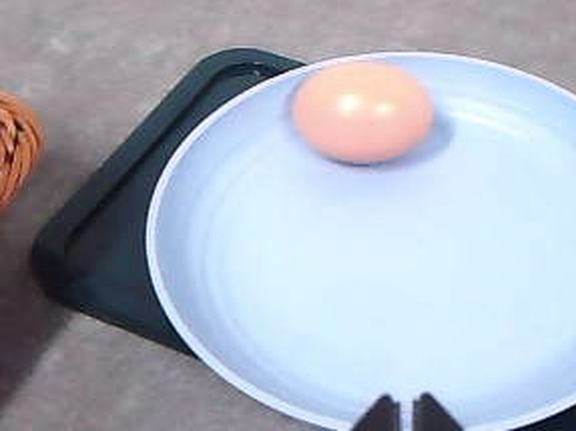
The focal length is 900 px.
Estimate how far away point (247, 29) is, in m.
0.472
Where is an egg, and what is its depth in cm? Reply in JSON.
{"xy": [366, 111], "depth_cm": 36.2}
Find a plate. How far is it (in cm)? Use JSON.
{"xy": [490, 271], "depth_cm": 35.4}
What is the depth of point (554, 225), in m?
0.368
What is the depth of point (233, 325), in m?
0.328
